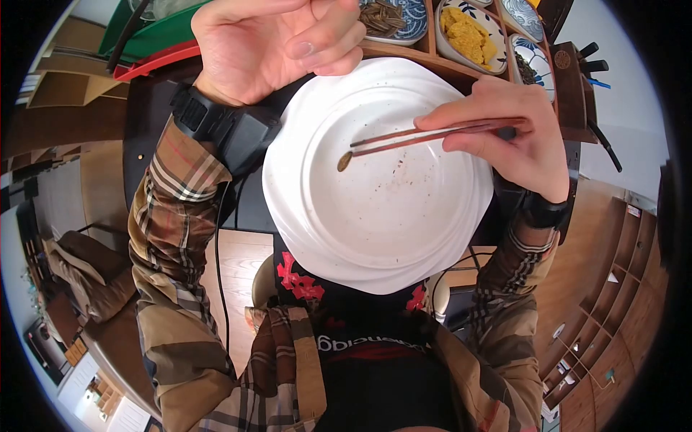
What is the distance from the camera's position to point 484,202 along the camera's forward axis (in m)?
0.19

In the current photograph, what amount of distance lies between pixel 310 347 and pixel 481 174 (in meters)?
0.27

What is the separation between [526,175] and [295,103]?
7.31 inches

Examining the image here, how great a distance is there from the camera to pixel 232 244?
1.03 metres

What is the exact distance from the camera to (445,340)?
0.22 metres

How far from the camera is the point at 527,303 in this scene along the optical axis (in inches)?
8.46

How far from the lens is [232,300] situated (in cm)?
108.5

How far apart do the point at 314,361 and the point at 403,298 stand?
9.31 inches

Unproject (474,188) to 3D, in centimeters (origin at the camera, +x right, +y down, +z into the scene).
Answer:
(13.5, -2.7, 18.6)

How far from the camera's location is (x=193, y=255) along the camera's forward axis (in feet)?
0.68

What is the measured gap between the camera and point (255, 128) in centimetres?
14.4

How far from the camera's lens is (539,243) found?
0.551 feet

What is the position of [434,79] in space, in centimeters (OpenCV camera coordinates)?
(8.8, -12.3, 15.8)

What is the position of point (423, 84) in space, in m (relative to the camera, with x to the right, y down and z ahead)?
(0.076, -0.116, 0.159)

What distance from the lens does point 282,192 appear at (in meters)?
0.18
